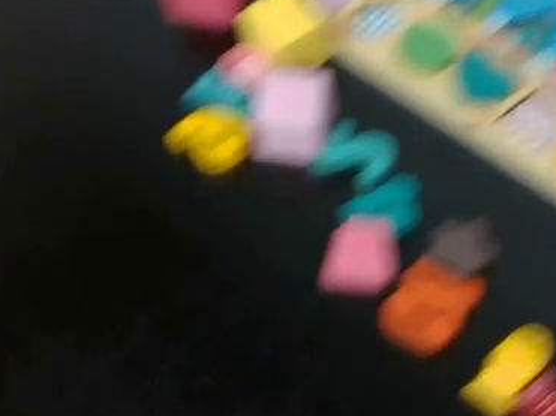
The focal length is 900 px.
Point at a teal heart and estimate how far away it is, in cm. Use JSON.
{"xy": [487, 83], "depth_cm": 46.8}
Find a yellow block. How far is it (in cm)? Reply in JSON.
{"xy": [282, 26], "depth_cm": 47.6}
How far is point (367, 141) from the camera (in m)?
0.457
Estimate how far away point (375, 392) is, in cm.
40.9
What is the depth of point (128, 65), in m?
0.482
